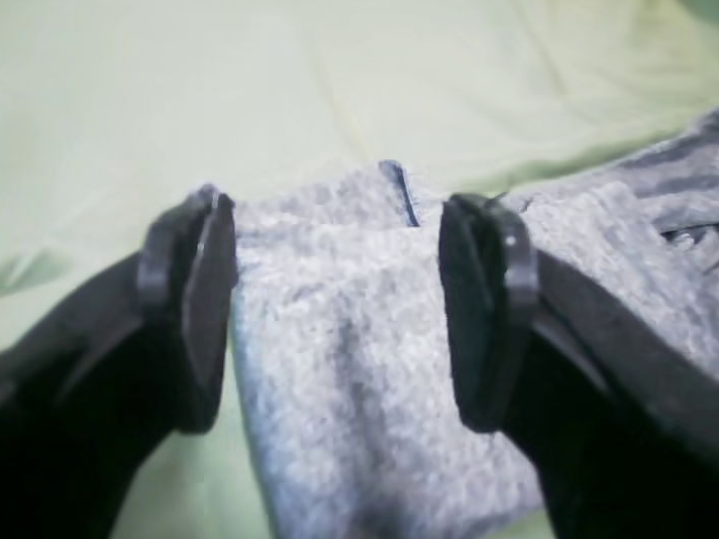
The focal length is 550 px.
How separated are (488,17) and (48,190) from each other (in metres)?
0.300

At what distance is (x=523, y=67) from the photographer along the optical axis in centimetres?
36.6

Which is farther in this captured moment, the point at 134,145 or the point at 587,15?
the point at 587,15

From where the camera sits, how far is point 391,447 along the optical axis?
0.713ft

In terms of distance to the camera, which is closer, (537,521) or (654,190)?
(537,521)

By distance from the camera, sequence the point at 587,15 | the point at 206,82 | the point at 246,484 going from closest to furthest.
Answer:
the point at 246,484, the point at 206,82, the point at 587,15

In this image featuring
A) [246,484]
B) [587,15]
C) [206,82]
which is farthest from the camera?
[587,15]

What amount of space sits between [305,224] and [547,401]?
20.1 cm

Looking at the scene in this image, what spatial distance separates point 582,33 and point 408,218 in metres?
0.228

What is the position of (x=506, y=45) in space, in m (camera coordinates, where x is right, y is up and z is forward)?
(0.098, 0.150, 0.371)

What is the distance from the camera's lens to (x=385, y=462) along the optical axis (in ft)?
0.705

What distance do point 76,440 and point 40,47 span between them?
0.276m

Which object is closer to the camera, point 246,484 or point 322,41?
point 246,484

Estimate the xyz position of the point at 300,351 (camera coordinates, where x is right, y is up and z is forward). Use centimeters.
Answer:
(-2.5, -3.4, 22.9)

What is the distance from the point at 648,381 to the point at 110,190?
243mm

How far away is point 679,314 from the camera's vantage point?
28.6 centimetres

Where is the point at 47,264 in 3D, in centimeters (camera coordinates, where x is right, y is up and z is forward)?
(-13.1, 0.2, 22.7)

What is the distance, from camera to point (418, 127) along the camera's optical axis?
12.51 inches

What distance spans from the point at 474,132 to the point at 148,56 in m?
0.187

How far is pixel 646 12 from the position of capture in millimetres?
436

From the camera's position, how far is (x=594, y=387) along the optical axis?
0.220ft

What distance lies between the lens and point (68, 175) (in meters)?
0.247

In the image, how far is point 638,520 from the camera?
6.4 centimetres
